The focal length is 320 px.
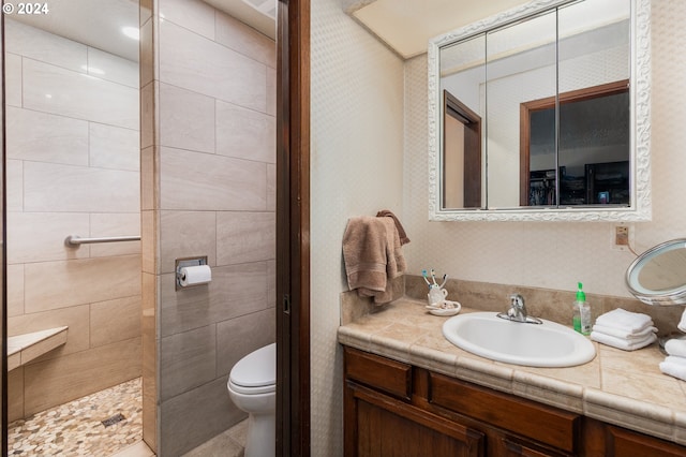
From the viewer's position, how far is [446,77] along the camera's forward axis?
154 cm

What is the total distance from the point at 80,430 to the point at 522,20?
121 inches

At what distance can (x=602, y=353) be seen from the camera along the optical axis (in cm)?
101

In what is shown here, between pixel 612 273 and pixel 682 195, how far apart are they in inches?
13.3

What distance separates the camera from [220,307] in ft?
6.03

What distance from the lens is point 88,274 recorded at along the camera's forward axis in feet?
6.93

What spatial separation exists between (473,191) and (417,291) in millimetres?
606

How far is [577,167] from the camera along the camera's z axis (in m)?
1.24

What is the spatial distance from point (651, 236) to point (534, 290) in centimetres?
44

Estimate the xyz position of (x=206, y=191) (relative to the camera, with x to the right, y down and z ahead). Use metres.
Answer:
(-0.75, -0.20, 1.75)

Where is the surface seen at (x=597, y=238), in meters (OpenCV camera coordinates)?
(1.00, 0.04, 1.25)

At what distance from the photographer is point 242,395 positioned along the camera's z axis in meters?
1.49

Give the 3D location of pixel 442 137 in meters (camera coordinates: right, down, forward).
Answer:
(0.48, -0.44, 1.55)

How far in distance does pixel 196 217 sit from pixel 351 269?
0.93 metres

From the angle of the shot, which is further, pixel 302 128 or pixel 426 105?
pixel 426 105

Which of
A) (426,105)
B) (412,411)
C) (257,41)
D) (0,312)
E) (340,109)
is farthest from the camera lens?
(257,41)

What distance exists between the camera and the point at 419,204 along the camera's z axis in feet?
5.69

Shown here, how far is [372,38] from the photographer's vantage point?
4.97 ft

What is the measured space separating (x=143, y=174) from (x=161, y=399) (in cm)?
114

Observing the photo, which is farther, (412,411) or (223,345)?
(223,345)

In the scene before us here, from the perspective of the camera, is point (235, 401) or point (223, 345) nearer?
point (235, 401)

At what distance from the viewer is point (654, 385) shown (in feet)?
2.67

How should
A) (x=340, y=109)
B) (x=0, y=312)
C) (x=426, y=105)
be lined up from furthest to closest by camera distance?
(x=426, y=105), (x=340, y=109), (x=0, y=312)
